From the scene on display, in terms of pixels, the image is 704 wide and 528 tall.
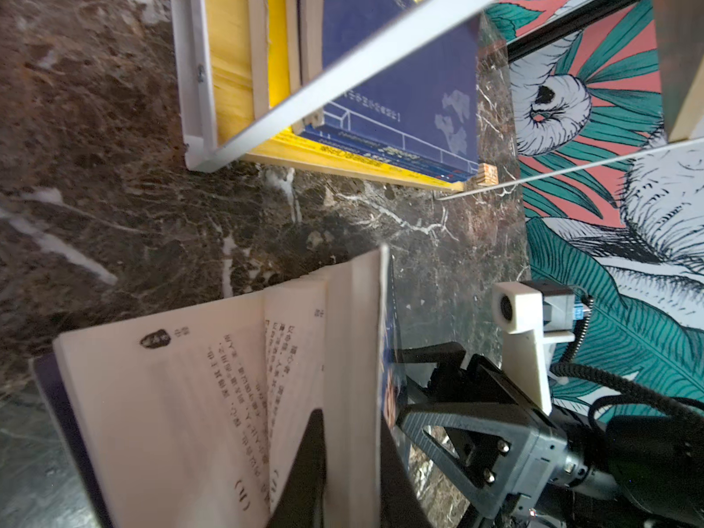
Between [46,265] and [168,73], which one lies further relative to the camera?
[168,73]

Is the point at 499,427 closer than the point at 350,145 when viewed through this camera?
No

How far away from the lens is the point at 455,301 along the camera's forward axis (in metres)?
0.392

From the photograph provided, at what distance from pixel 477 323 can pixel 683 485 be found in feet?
0.869

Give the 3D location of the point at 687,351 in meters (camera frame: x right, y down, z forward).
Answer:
(0.634, 0.153, 0.578)

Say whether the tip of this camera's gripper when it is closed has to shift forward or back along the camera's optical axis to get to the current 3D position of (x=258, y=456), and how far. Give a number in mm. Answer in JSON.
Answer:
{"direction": "forward", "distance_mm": 69}

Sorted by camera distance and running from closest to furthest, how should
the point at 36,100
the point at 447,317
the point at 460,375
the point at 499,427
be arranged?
the point at 36,100 → the point at 499,427 → the point at 460,375 → the point at 447,317

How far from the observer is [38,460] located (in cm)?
11.6

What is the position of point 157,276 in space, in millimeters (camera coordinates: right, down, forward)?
(-99, 6, 149)

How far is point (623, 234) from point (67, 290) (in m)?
0.840

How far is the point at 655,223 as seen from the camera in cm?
58.3

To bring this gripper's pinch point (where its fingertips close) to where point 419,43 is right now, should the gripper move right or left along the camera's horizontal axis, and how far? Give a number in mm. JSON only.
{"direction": "right", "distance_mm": 20}

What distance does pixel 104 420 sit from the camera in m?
0.120

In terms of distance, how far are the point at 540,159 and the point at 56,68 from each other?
0.820 meters

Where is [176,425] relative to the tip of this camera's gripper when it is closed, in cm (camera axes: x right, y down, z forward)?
(-7.9, 2.2, 4.3)

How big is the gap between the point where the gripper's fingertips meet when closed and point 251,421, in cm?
9.2

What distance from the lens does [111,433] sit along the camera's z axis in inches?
4.76

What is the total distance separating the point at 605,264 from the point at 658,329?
0.142 meters

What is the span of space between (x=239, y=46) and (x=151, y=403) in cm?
16.7

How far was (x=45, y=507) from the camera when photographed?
0.117 meters

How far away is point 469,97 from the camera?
0.254 metres

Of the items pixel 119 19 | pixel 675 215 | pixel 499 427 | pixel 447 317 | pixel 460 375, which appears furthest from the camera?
pixel 675 215

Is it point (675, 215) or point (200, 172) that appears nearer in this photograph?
point (200, 172)

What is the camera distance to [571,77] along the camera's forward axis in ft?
2.097

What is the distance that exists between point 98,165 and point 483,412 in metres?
0.250

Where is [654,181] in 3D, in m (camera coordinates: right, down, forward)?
(0.582, -0.149, 0.577)

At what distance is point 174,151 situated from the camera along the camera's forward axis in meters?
0.158
